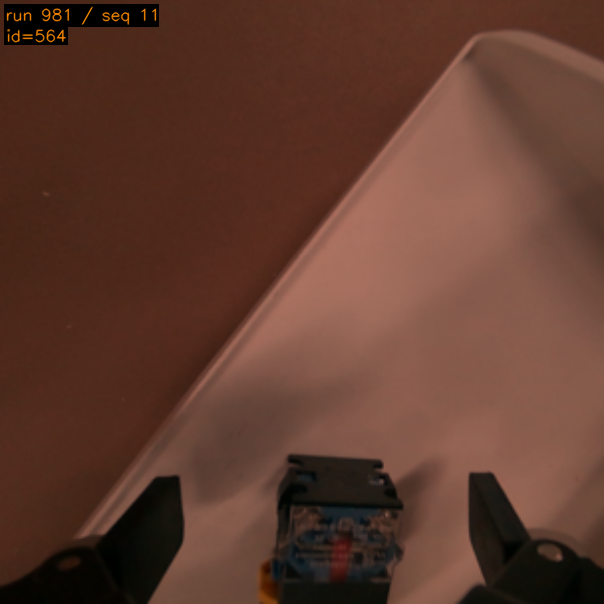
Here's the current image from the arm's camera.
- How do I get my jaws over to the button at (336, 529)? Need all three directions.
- 0.5 centimetres right, then 0.2 centimetres down, then 2.5 centimetres back.
